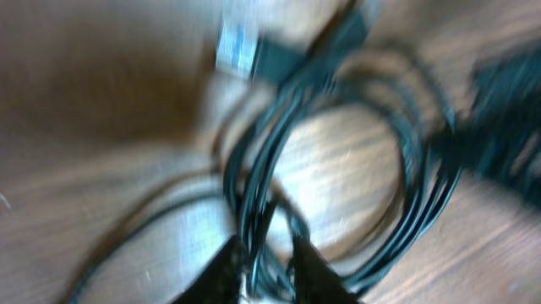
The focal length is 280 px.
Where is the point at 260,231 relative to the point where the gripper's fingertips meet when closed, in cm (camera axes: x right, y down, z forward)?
(-0.4, 0.6, 4.1)

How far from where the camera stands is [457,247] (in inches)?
8.17

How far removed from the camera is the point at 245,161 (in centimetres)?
12.6

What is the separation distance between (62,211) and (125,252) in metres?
0.03

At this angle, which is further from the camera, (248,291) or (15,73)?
(248,291)

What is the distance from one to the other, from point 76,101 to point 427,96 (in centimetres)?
16.0

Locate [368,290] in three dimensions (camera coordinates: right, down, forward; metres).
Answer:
(0.067, 0.096, 0.190)

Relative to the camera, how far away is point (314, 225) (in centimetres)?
15.3

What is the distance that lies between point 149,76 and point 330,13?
76mm

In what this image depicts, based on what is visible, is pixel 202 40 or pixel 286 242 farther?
pixel 286 242

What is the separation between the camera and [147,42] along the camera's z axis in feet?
0.32

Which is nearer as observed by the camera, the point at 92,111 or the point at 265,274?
the point at 92,111

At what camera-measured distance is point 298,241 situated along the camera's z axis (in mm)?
88

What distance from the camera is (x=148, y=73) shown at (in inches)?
3.95

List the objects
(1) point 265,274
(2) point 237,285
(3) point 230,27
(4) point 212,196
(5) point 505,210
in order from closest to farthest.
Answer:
(2) point 237,285
(3) point 230,27
(4) point 212,196
(1) point 265,274
(5) point 505,210

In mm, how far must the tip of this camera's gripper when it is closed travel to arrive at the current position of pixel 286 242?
59

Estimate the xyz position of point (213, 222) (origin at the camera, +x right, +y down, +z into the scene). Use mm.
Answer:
(-28, 34, 132)

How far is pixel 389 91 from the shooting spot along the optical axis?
5.37 inches

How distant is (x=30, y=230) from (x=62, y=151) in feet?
0.12

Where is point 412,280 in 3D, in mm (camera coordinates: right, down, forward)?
(106, 96, 205)

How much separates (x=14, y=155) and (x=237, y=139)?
8.0cm

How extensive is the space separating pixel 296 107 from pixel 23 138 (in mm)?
103

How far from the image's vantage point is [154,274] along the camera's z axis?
5.21 inches

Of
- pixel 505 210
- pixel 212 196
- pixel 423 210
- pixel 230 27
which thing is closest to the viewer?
pixel 230 27

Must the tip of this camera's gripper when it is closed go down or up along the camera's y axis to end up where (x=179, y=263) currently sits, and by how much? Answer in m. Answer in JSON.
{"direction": "down", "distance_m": 0.021}

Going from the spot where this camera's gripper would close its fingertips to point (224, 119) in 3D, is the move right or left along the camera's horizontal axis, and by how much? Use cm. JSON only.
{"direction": "left", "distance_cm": 1.9}

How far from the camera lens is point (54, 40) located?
0.290ft
